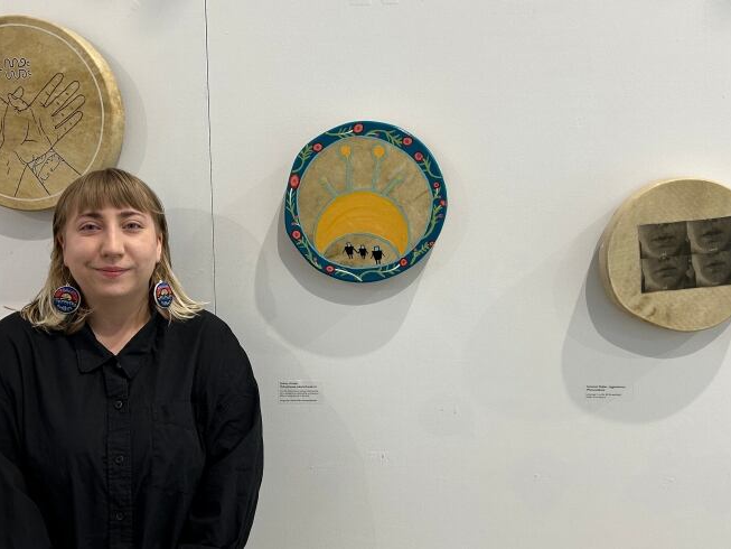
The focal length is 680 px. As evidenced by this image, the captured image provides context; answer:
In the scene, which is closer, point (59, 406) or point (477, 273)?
point (59, 406)

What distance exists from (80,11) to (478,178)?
3.01 ft

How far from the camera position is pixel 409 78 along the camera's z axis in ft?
4.68

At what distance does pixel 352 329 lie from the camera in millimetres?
1483

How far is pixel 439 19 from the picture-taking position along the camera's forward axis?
141cm

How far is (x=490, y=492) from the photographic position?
1.51 meters

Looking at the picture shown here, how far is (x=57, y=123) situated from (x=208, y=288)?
18.1 inches

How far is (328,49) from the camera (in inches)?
56.1

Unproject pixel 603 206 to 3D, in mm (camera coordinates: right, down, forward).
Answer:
(504, -143, 1459)

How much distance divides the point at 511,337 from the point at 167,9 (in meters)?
1.01

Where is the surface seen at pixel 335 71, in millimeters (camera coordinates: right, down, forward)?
(-64, -426, 1428)

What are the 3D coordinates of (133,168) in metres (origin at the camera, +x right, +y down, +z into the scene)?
(-0.50, -0.23, 1.46)

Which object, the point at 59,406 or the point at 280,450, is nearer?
the point at 59,406

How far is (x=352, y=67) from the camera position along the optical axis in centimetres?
143

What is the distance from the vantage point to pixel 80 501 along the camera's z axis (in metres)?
1.20

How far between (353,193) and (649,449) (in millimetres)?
852

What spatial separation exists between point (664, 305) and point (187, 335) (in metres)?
0.96

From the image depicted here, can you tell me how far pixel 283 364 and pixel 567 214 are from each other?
69cm

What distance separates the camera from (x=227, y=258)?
148cm

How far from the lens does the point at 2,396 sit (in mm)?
1213
